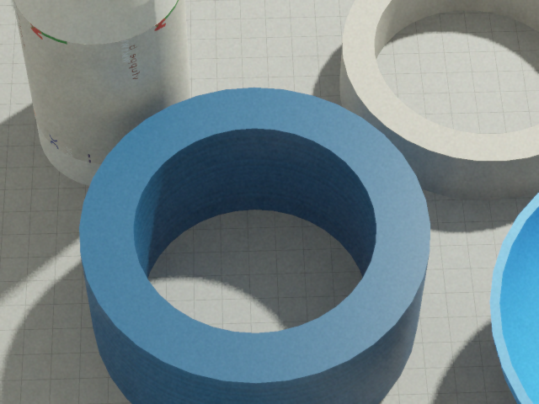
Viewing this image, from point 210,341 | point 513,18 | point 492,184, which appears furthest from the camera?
point 513,18

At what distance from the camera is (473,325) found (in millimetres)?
548

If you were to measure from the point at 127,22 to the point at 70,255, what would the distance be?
96 mm

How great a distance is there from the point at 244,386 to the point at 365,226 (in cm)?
7.9

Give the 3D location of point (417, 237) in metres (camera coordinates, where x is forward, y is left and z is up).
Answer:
(0.510, -0.046, -0.011)

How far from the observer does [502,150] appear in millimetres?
559

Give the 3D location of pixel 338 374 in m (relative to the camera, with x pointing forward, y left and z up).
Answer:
(0.491, -0.021, -0.052)

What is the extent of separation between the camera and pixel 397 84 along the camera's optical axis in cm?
60.5

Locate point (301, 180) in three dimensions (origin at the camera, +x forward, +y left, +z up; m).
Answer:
(0.552, -0.011, 0.007)

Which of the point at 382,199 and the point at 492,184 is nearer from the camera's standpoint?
the point at 382,199

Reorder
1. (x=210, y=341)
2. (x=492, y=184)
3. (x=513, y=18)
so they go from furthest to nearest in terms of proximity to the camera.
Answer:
1. (x=513, y=18)
2. (x=492, y=184)
3. (x=210, y=341)

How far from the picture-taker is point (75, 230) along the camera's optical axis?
0.568m

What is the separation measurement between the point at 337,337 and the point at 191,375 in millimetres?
45

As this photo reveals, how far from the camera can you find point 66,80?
1.737ft

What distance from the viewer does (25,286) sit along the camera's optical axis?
0.556m

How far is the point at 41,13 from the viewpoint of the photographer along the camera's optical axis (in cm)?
50.6

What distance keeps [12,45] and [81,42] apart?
0.360ft

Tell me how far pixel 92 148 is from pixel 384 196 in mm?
106

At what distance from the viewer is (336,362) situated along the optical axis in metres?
0.486

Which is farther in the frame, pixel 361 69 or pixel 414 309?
pixel 361 69

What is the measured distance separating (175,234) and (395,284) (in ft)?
0.315

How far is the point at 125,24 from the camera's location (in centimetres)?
50.7
